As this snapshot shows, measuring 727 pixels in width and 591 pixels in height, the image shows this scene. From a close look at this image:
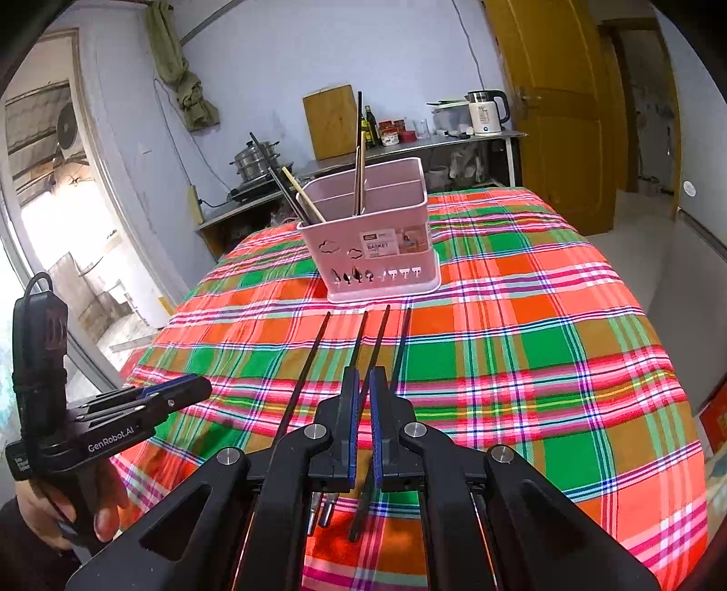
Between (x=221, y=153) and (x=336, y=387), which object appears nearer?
(x=336, y=387)

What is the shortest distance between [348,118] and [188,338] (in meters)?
1.544

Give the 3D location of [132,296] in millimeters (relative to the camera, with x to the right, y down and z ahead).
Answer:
(-1779, -70, 1635)

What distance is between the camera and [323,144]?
1.516 metres

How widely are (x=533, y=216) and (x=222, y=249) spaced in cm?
167.7

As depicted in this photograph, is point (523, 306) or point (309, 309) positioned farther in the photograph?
point (309, 309)

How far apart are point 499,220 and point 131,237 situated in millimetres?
1565

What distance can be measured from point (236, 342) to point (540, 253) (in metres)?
0.425

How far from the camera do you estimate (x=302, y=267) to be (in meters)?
0.448

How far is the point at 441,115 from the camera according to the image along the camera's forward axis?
126.3cm

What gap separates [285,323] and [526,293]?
11.62 inches

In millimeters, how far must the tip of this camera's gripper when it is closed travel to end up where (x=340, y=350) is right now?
165

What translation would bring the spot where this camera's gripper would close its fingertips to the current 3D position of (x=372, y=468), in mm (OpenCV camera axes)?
(7, 86, 56)

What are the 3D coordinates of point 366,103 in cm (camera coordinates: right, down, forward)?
(3.1, -122.1, 137.9)

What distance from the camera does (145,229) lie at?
105.7 centimetres

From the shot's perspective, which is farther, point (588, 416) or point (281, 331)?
point (281, 331)

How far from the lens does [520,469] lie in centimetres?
5.8

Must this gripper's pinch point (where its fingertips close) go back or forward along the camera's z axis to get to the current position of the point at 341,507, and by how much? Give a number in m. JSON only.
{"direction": "forward", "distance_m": 0.035}

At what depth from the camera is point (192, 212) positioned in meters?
1.347

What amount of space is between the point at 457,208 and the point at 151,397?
1.771 feet

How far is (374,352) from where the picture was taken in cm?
27.4

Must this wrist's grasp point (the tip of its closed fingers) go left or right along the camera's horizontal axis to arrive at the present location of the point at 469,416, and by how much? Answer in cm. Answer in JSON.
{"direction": "right", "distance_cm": 8.3}

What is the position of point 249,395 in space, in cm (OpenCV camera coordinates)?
(-12.1, 9.7, 27.4)

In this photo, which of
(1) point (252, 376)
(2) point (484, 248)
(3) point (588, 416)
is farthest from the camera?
(2) point (484, 248)

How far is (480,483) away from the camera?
6.1 cm

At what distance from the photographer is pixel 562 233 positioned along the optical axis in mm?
323

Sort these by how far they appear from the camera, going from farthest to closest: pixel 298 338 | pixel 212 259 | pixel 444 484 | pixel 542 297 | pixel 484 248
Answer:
pixel 212 259
pixel 484 248
pixel 298 338
pixel 542 297
pixel 444 484
